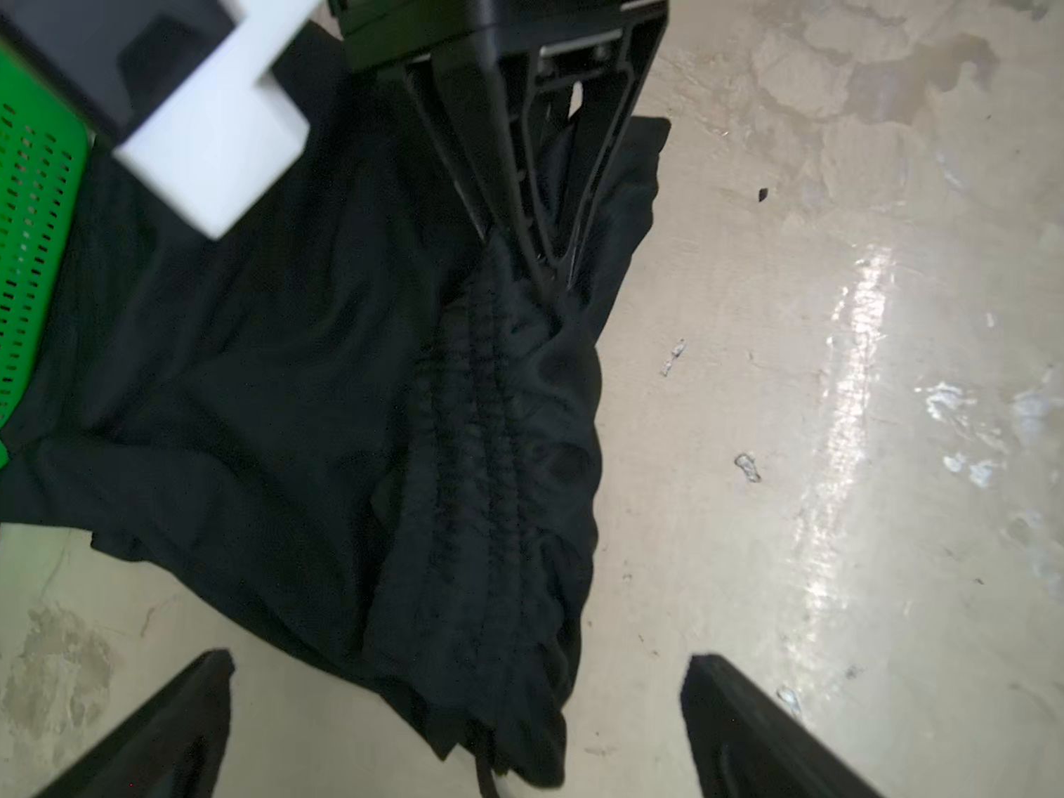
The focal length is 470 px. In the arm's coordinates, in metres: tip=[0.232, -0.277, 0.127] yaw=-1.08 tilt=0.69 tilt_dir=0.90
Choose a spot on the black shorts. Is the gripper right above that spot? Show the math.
Black shorts: at (251, 378)
Spot straight below the gripper: (530, 610)
Error right in the image ≈ -0.152 m
Error up in the image ≈ 0.089 m
Image right, in the arm's axes = (cos(yaw), sin(yaw)) = (cos(-1.08), sin(-1.08)) = (0.471, -0.882)
Image up, in the arm's axes = (-sin(yaw), cos(yaw)) = (0.882, 0.471)
Move = error right * image right + error up * image up = -0.152 * (0.471, -0.882) + 0.089 * (0.882, 0.471) = (0.007, 0.176) m
New position = tip + move = (0.232, -0.277) + (0.007, 0.176) = (0.239, -0.101) m
Length of the move = sqrt(0.007^2 + 0.176^2) = 0.176 m
Lined up (within 0.02 m)? 0.176 >= 0.02, so no
